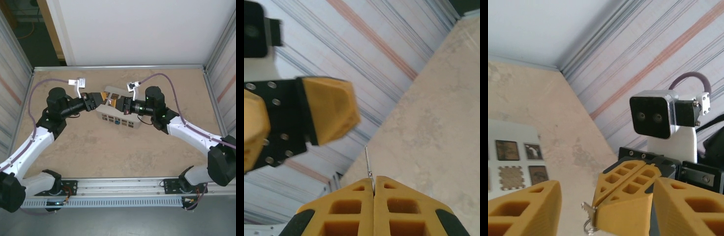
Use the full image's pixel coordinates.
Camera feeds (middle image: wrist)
Which is the more faraway one, the point at (259, 150) or the point at (401, 198)?
[A] the point at (259, 150)
[B] the point at (401, 198)
A
What depth would a depth sensor at the camera report for the point at (458, 154)?
[A] 0.20 metres
[B] 0.10 metres
[C] 0.72 metres
[D] 0.37 metres
D
The point at (259, 150) is how far from the point at (476, 114)?
[A] 0.41 metres
[B] 0.80 metres
A
distance camera the point at (312, 27)
[A] 0.60 metres
[B] 0.28 metres
A
Of the two, the point at (476, 114) and the point at (320, 124), which is closest to the camera?
[A] the point at (476, 114)
[B] the point at (320, 124)
B
Work out how far the point at (265, 205) is from the camera's viewpoint.
[A] 0.08 metres
[B] 0.34 metres
[C] 0.16 metres
[D] 0.73 metres
D
In three-dimensional space, how far apart are the point at (401, 198) and the point at (265, 205)?
[A] 0.80 metres
[B] 1.23 metres
[C] 2.90 metres
[D] 1.89 metres
A
